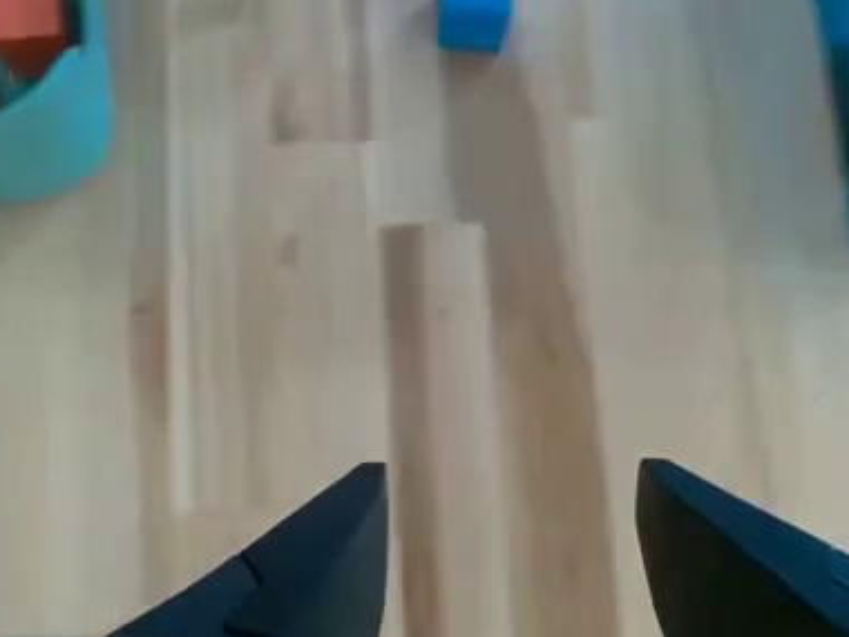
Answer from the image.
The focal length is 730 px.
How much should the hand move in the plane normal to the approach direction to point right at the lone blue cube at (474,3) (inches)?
0.1 inches left, then 3.6 inches up.
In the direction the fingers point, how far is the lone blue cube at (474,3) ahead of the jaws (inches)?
About 9.4 inches.
